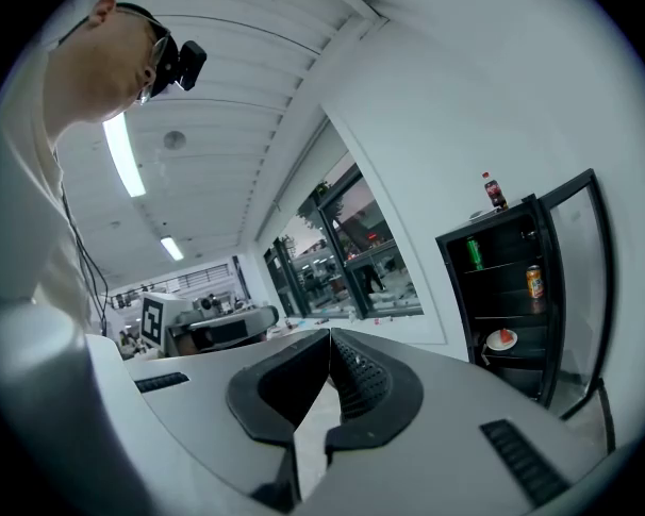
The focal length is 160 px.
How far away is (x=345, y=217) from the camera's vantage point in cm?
175.6

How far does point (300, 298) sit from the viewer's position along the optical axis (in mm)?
3233

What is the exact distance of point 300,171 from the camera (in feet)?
6.61

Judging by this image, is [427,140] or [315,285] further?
[315,285]

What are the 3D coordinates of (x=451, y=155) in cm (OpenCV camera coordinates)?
(68.9, -54.7, 62.0)

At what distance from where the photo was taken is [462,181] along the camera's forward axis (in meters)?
0.62

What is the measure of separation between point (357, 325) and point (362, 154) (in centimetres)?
174.5

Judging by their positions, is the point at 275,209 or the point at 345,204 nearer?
the point at 345,204

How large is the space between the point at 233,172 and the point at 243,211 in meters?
1.20

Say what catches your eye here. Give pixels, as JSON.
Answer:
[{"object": "food plate", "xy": [497, 344]}]

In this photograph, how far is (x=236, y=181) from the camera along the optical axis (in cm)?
231.2

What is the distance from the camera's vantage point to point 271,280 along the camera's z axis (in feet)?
13.17

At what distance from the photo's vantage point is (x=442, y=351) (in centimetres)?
91.0

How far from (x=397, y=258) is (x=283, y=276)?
2495mm

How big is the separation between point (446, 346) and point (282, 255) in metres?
3.01

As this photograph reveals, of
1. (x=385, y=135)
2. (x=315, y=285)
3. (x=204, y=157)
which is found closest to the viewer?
(x=385, y=135)

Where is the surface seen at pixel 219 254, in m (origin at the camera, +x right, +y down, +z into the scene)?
(-2.868, -0.074, 4.107)

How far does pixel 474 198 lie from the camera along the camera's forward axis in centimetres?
60.2
